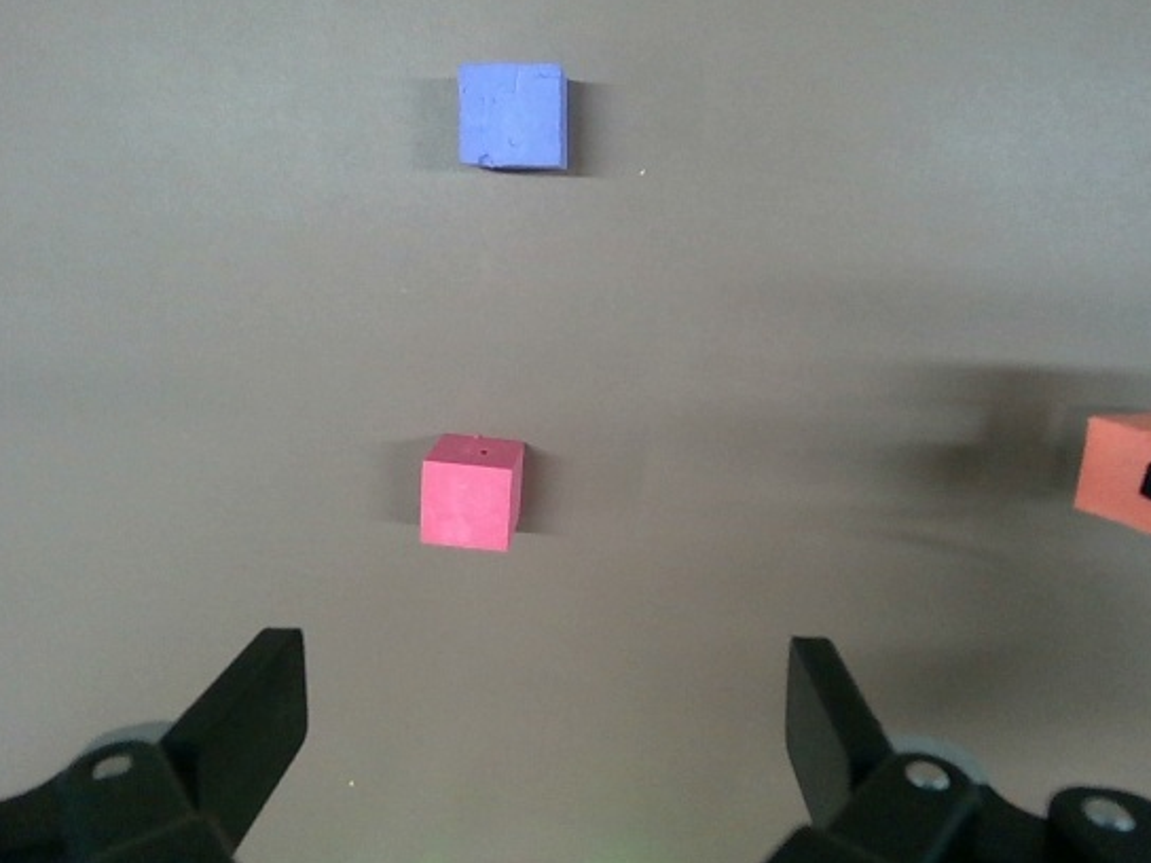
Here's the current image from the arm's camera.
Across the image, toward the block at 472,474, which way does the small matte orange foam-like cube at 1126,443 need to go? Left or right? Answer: left
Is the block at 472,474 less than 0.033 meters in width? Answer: no
